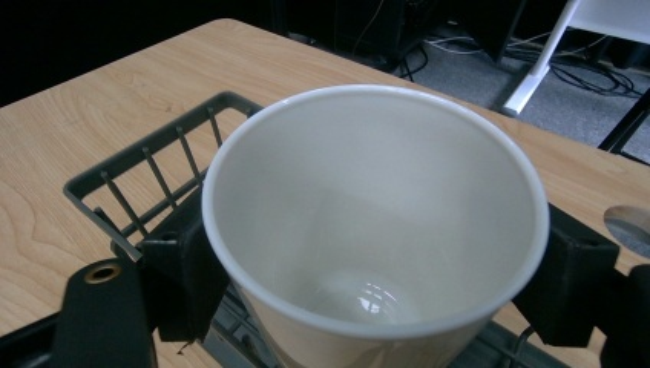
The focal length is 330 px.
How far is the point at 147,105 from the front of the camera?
35.1cm

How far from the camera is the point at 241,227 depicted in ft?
0.262

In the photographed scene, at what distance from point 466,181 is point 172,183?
253 mm

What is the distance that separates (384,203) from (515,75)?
5.942 ft

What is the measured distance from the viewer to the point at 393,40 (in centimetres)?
145.9

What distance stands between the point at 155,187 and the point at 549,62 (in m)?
1.960

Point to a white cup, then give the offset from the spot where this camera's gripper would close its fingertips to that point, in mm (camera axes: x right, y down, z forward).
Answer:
[376,223], offset (9, 5, 2)

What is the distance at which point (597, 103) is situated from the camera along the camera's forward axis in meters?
1.420

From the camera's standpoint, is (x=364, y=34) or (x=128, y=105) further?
(x=364, y=34)

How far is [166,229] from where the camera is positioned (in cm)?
6.9

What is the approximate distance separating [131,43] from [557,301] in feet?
4.021

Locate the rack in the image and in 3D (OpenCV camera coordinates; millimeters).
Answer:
[158, 175], at (-83, -5, 167)

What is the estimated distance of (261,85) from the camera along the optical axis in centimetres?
38.0

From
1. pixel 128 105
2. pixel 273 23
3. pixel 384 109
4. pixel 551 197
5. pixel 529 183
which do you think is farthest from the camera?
pixel 273 23

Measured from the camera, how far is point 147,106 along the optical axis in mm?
350

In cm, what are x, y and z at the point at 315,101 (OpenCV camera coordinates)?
(-0.2, -2.2, 8.7)

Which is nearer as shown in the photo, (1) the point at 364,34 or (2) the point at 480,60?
(1) the point at 364,34

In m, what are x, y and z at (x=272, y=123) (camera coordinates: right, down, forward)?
(-0.013, -0.015, 0.083)

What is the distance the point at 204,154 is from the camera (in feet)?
0.998
